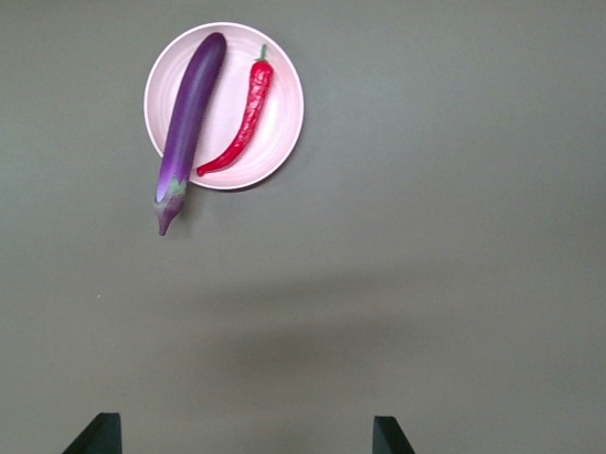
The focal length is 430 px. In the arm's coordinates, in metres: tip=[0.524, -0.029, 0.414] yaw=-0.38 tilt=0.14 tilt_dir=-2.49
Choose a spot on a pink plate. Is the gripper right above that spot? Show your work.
Pink plate: at (275, 131)
Where the gripper would land: (291, 243)
Gap right in the image ≈ -0.019 m
Gap up in the image ≈ 0.145 m
Image right, in the arm's axes = (cos(yaw), sin(yaw)) = (cos(-0.38), sin(-0.38)) = (0.929, -0.371)
Image up, in the arm's axes = (-sin(yaw), cos(yaw)) = (0.371, 0.929)
Move = gap right · image right + gap up · image up = -0.019 · (0.929, -0.371) + 0.145 · (0.371, 0.929) = (0.036, 0.142) m
Target = tip + move = (0.524, -0.029) + (0.036, 0.142) = (0.560, 0.113) m
Length of the move = √(0.036² + 0.142²) = 0.146 m
Lined up (within 0.02 m)? 0.146 ≥ 0.02, so no
